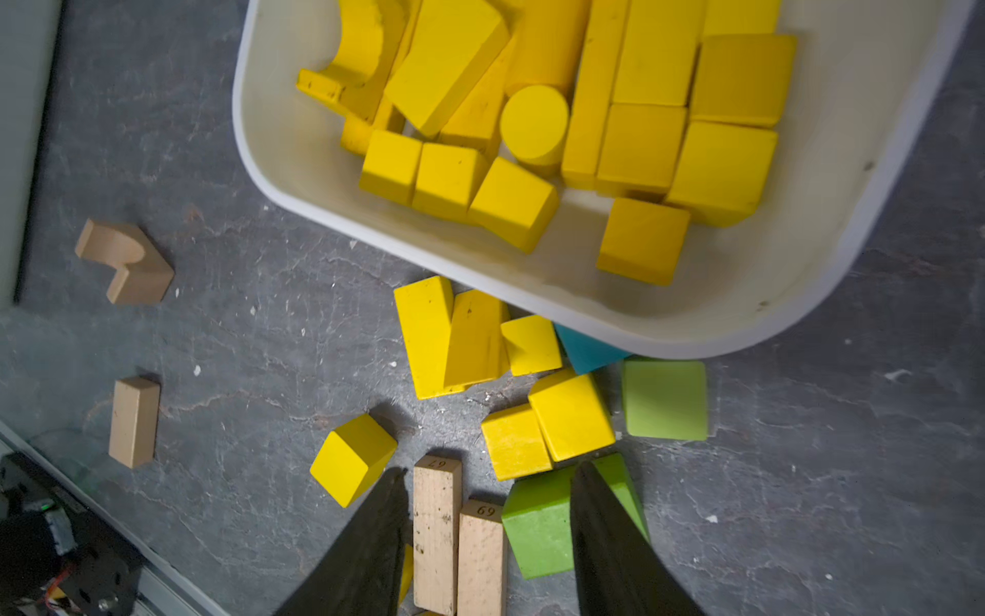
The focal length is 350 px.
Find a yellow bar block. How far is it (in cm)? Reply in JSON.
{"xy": [665, 24], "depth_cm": 14.1}
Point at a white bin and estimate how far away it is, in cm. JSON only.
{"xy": [757, 272], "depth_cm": 12.4}
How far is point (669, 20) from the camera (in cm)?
14.0
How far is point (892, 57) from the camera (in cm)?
9.9
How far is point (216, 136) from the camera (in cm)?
25.7
